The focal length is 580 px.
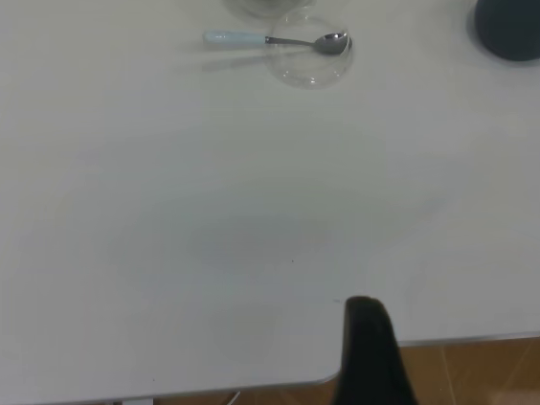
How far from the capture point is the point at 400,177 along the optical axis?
534 mm

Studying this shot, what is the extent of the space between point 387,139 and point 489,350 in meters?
1.118

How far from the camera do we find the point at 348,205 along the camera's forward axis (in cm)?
52.1

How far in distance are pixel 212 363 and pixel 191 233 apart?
0.368 feet

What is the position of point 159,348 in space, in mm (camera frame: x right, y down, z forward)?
(-87, 115, 465)

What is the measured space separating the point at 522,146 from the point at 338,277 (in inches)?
8.59

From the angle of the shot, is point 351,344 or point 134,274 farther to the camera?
point 134,274

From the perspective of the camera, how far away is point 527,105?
0.569 meters

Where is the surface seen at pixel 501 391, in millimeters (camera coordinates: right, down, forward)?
(563, 460, 1441)

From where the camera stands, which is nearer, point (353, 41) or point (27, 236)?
point (27, 236)

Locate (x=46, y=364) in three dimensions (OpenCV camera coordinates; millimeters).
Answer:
(-173, 125, 457)

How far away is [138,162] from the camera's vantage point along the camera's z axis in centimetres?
53.4

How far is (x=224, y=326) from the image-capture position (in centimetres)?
47.3

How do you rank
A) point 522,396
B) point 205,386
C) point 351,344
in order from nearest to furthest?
point 351,344 < point 205,386 < point 522,396

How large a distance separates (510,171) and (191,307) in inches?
12.27

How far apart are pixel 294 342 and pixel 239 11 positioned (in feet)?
1.129

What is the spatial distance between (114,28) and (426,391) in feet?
3.888

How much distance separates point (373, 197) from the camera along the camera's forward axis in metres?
0.524

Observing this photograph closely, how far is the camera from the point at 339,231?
0.510 metres

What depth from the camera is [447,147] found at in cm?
54.7

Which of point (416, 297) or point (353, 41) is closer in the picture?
point (416, 297)

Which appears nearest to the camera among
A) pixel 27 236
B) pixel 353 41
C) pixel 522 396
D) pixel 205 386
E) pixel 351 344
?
pixel 351 344

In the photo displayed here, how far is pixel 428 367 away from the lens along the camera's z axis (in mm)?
1462
